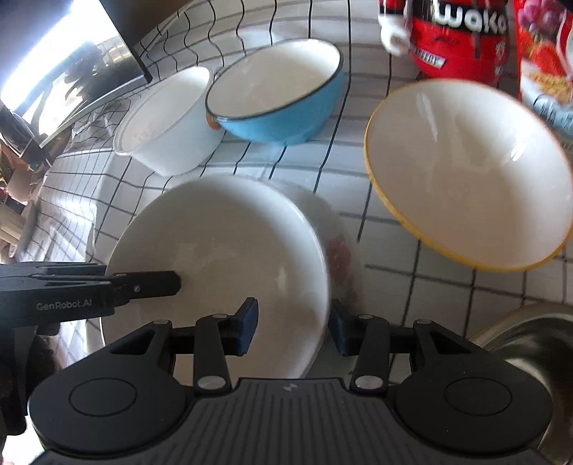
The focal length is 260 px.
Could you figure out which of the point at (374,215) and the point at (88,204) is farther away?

Looks like the point at (88,204).

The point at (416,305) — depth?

Estimated at 16.1 centimeters.

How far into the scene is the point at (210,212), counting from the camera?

It's about 15.5 centimeters away.

